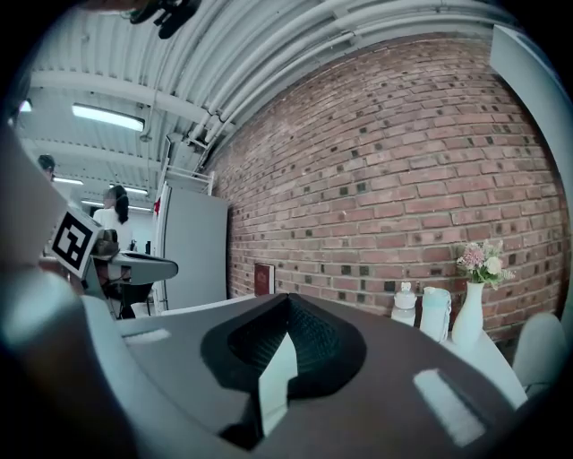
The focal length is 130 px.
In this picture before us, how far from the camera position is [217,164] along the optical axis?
1.77 meters

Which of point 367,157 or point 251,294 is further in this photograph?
point 251,294

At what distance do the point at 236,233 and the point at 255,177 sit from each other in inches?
20.01

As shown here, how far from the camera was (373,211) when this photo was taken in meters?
0.49

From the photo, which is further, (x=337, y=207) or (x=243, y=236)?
(x=243, y=236)

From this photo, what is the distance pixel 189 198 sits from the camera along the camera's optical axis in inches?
35.19

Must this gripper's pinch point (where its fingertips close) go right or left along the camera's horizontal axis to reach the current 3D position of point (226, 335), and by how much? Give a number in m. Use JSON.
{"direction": "left", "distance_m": 0.018}

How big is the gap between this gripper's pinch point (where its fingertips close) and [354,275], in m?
0.52

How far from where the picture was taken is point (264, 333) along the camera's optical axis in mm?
67

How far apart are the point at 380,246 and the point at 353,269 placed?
0.14 meters

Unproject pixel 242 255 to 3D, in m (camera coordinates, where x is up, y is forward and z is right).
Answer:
(-0.228, 1.055, -0.375)

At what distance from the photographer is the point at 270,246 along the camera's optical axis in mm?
847

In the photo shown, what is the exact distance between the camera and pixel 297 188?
2.467 ft

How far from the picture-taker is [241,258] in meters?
1.06

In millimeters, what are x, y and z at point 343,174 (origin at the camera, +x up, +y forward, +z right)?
(246, 584, 257)

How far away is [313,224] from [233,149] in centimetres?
144.4

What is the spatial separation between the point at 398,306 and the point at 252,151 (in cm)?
142.6

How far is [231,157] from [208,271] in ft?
4.17

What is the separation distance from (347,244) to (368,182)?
279 mm

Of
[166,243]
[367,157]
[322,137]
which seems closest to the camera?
[367,157]

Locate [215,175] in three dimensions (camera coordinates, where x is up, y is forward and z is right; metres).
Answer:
(0.741, 1.734, -1.046)

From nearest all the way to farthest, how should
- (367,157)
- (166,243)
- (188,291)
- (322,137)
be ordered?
1. (367,157)
2. (322,137)
3. (166,243)
4. (188,291)

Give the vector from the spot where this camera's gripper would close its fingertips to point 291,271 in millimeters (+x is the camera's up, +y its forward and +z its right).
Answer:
(-191, 619, 24)

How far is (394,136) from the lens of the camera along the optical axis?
1.421ft

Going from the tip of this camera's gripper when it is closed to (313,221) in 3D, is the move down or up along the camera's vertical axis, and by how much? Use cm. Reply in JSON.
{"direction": "up", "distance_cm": 7.9}

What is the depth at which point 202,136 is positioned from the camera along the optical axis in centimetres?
157.6
